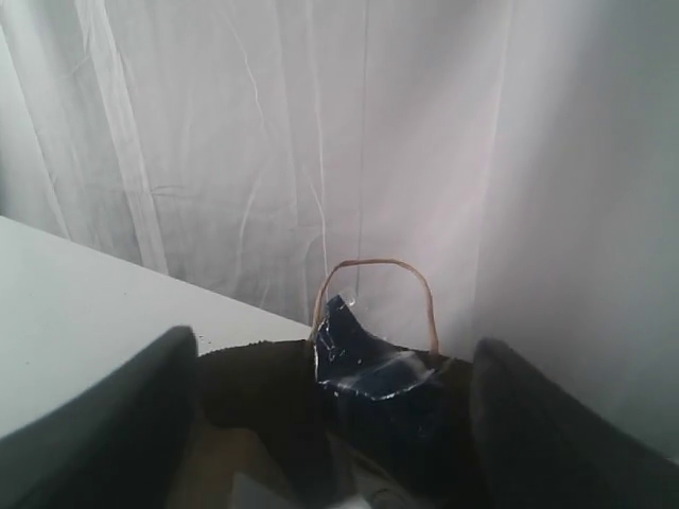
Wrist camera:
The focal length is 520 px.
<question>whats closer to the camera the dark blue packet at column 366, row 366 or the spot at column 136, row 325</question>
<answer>The dark blue packet at column 366, row 366 sits closer.</answer>
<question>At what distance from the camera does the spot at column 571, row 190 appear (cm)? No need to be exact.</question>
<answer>50cm, roughly.</answer>
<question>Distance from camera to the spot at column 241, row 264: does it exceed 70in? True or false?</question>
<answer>false</answer>
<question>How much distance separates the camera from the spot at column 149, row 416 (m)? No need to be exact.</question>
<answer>0.09m or so.</answer>
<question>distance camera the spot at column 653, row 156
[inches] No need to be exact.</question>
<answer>Looks like 18in.</answer>
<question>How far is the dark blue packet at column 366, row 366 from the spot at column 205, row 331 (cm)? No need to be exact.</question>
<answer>Just about 44cm.</answer>
